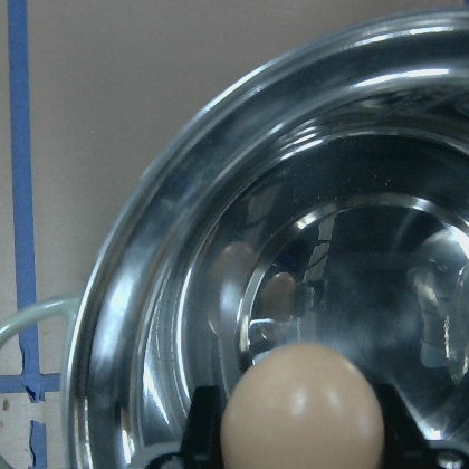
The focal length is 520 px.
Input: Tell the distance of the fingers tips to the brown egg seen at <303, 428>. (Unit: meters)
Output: 0.022 meters
